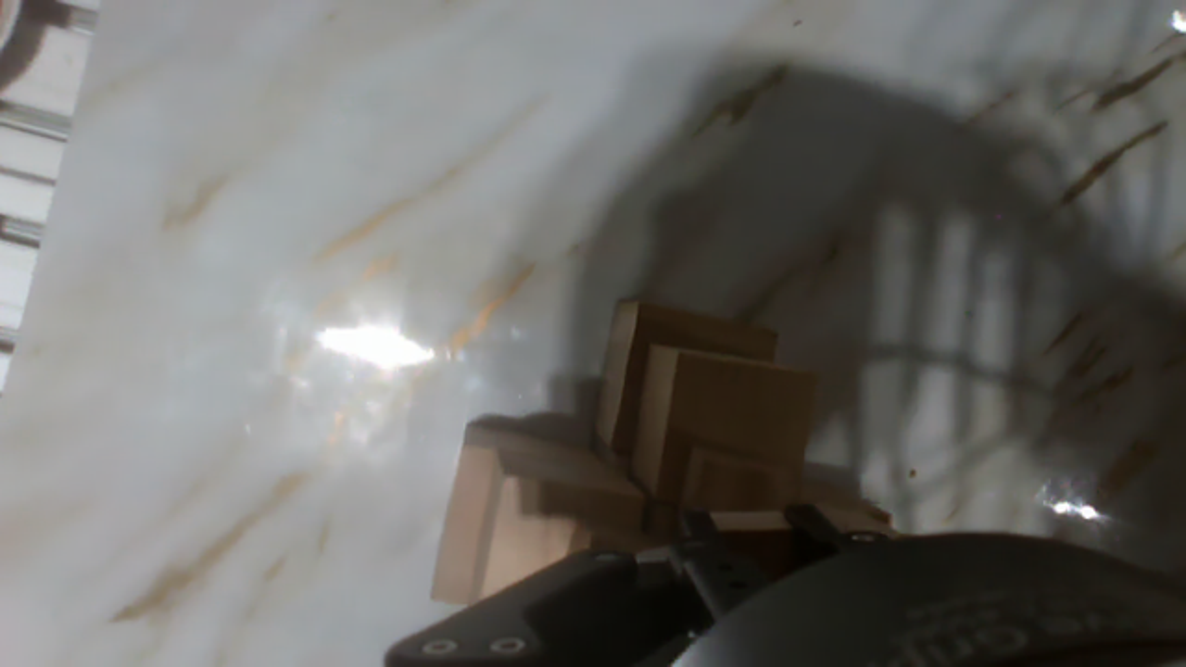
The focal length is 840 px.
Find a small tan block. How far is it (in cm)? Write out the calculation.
Location: (727, 404)
Opposite edges: (640, 419), (805, 445)
Apparent size = sqrt((805 - 640)^2 + (445 - 419)^2) = 167 px
Real size ≈ 5.8 cm
Distance = focal length * real size / apparent size = 840 * 5.8 / 167 = 29.2 cm
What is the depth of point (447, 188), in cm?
36.9
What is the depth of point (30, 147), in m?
0.344
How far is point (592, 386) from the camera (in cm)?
38.1
